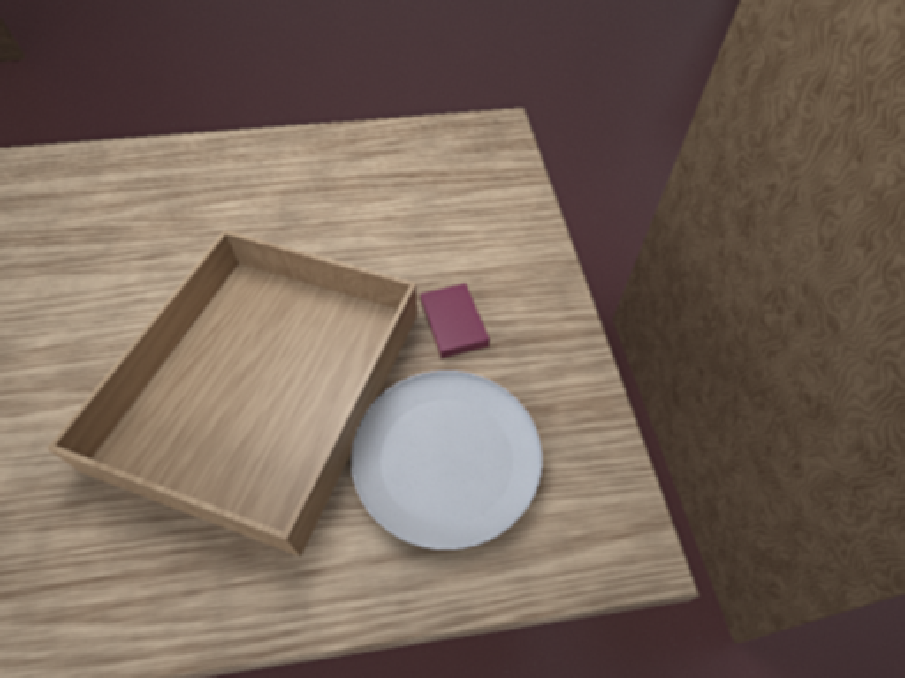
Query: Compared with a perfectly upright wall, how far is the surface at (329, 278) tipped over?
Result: 0 degrees
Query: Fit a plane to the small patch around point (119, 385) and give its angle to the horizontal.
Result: 90 degrees
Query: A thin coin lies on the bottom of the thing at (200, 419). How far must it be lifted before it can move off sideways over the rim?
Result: 55 mm
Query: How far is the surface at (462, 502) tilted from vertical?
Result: 90 degrees
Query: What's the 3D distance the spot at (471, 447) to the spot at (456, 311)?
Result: 173 mm
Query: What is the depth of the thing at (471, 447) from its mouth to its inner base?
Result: 17 mm
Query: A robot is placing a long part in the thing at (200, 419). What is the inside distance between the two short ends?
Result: 301 mm
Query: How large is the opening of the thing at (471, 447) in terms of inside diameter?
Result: 194 mm
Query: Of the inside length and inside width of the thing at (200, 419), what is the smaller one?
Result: 247 mm
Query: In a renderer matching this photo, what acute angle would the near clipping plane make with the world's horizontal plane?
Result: 35 degrees
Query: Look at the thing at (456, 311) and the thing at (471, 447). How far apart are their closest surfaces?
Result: 27 mm
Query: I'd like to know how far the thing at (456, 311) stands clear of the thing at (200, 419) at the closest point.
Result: 7 mm
